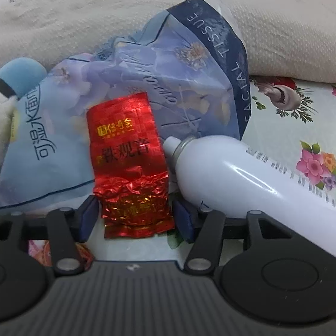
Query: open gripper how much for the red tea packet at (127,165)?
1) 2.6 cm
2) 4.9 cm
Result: 2)
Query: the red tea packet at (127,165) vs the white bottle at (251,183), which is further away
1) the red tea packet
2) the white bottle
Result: 1)
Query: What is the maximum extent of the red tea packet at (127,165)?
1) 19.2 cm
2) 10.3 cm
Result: 2)
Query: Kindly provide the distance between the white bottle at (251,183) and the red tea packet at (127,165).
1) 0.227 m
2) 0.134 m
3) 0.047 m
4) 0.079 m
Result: 4)
